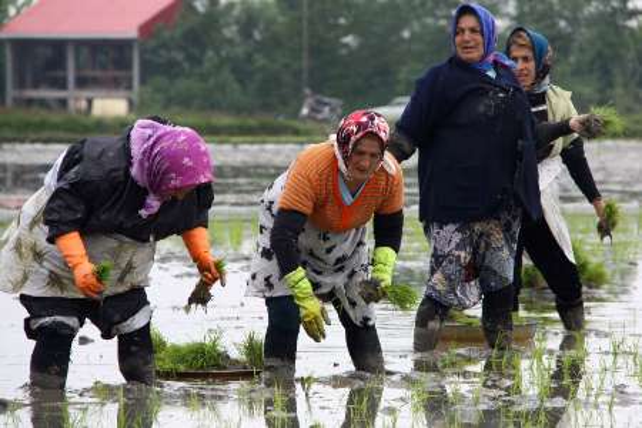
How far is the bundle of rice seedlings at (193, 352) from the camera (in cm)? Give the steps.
Edge pixels: (155, 357), (227, 351)
Actual size ≈ 34.1 cm
Apparent size = √((227 - 155)² + (357 - 351)²) = 72 px
Focal length ≈ 3240 px
Distance = focal length · actual size / apparent size = 3240 · 34.1 / 72 = 1534.5 cm
